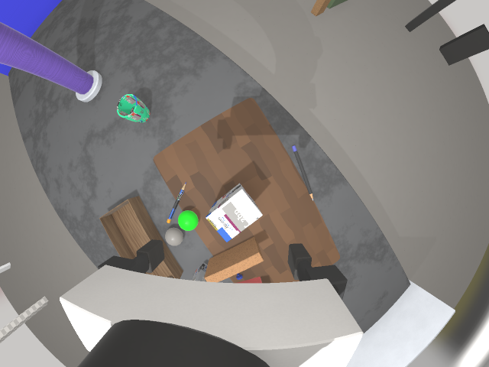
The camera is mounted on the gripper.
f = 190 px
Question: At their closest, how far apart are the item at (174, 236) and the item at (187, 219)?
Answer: Roughly 1.0 cm.

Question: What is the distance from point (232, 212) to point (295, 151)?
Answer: Roughly 20.5 cm.

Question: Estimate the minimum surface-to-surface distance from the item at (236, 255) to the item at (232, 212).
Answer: Roughly 5.7 cm.

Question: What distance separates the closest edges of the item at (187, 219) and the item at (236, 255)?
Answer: Roughly 8.2 cm.

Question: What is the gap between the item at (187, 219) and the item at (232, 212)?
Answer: Roughly 4.1 cm.

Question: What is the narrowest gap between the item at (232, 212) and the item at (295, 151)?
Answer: Roughly 11.8 cm.

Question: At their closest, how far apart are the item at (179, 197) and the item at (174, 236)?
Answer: Roughly 1.3 cm.

